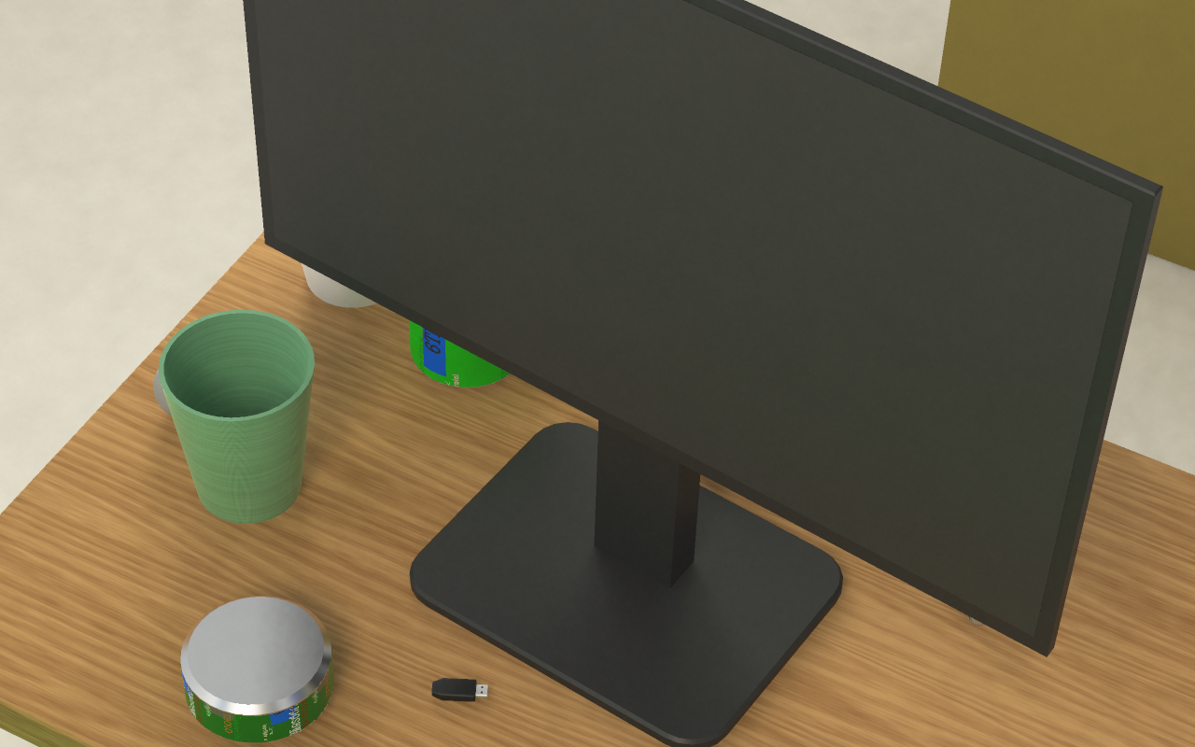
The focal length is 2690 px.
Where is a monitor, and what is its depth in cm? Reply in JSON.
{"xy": [711, 319], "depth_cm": 139.7}
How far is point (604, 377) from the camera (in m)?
1.483
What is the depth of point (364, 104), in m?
1.462
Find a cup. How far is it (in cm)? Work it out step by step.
Location: (241, 384)
Opposite edges: (218, 312), (284, 510)
Size in pixels = sqrt((284 - 218)**2 + (510 - 312)**2) = 209 px
Real size ~ 12.6 cm
Depth = focal length * real size / size in pixels = 2690 * 12.6 / 209 = 162.2 cm
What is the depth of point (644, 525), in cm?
156.4
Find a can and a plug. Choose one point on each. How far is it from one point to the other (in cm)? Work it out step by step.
Can: pixel (257, 669), depth ~ 150.7 cm
Plug: pixel (458, 689), depth ~ 153.6 cm
Offset in the image plane ~ 11.3 cm
Depth offset = 153.6 - 150.7 = 2.9 cm
Total distance = sqrt(offset in the image plane**2 + depth offset**2) = sqrt(11.3**2 + 2.9**2) = 11.7 cm
